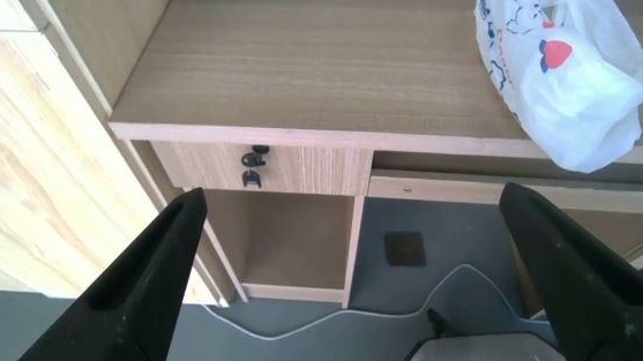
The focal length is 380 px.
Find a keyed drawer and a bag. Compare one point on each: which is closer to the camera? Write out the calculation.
Keyed drawer: at (312, 171), depth ≈ 51.6 cm
Bag: at (572, 68), depth ≈ 33.4 cm
Compare the depths: 33.4 < 51.6
Closer: bag
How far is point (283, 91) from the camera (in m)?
0.466
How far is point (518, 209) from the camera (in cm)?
12.0
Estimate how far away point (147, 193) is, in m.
0.564
